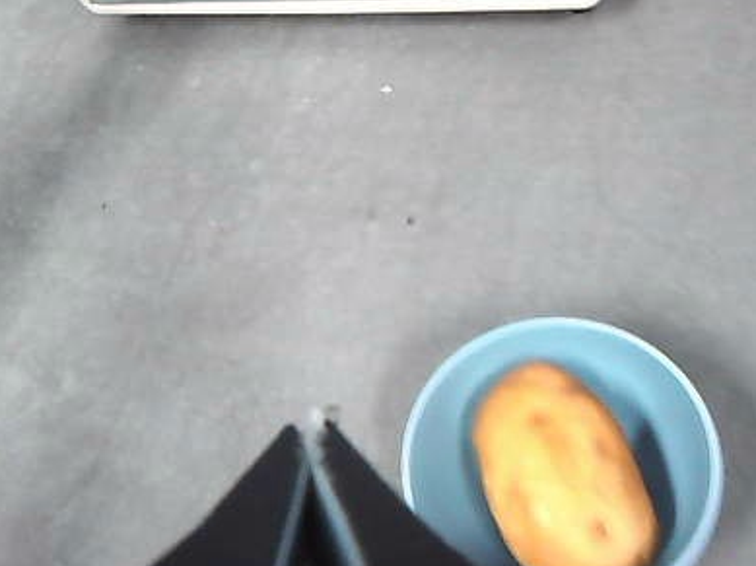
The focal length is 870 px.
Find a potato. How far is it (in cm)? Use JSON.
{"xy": [564, 479], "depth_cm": 33.7}
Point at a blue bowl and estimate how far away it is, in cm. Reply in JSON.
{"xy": [447, 483], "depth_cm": 38.0}
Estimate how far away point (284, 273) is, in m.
0.502
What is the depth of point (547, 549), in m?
0.339
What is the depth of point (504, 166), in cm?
47.8
